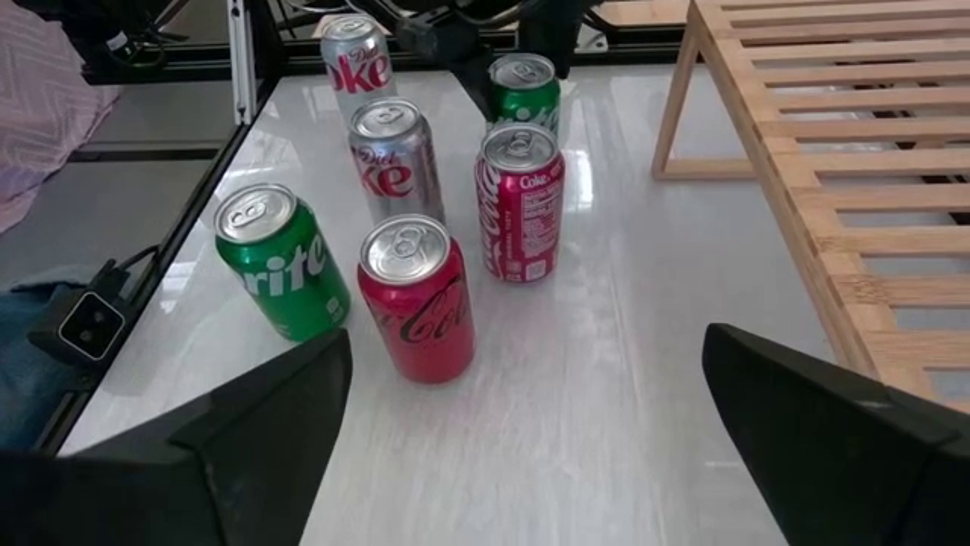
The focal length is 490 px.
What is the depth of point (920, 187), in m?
0.229
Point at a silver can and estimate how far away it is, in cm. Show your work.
Position in the image: (391, 149)
Edges: (358, 170), (433, 157)
Size in the image = √((433 − 358)² + (170 − 157)²) = 76 px
True size ≈ 6.0 cm
Distance = focal length × true size / size in the image = 490 × 6.0 / 76 = 38.7 cm
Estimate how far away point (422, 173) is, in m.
0.395
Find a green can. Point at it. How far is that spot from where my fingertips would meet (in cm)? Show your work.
Where the fingertips would meet: pixel (528, 354), depth ≈ 10.9 cm
Green can: pixel (270, 244), depth ≈ 31.1 cm
Ahead = object depth − fingertip depth = 31.1 − 10.9 = 20.2 cm
Right of the fingertips ≈ -14.5 cm
Down from the fingertips ≈ -3.5 cm
Distance = √(ahead² + right² + down²) = √(20.2² + (-14.5)² + (-3.5)²) = 25.1 cm
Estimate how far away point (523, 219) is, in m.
0.356
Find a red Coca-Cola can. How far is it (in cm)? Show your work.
Position in the image: (413, 281)
Edges: (370, 307), (467, 291)
Size in the image = √((467 − 370)² + (307 − 291)²) = 98 px
True size ≈ 6.0 cm
Distance = focal length × true size / size in the image = 490 × 6.0 / 98 = 30.0 cm
